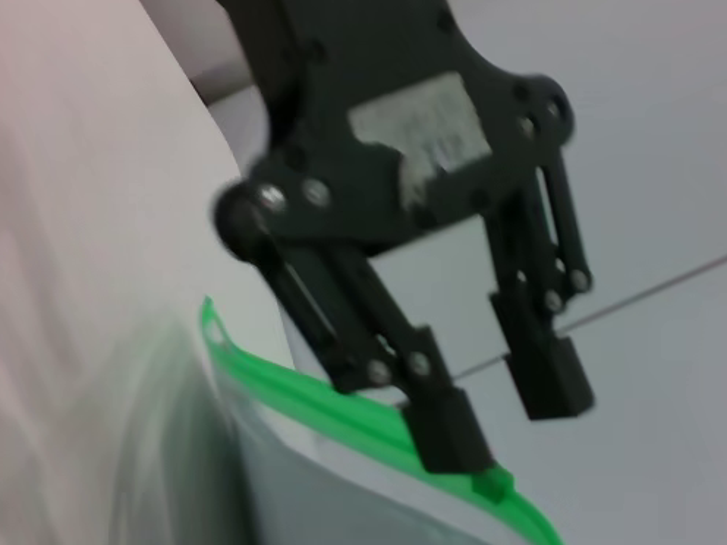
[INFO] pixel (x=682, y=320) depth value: 56.1 centimeters.
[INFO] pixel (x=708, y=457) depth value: 51.1 centimeters.
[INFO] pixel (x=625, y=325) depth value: 57.0 centimeters.
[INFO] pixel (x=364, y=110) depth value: 17.8 centimeters.
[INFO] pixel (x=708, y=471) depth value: 50.7 centimeters.
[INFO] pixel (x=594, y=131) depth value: 66.2 centimeters.
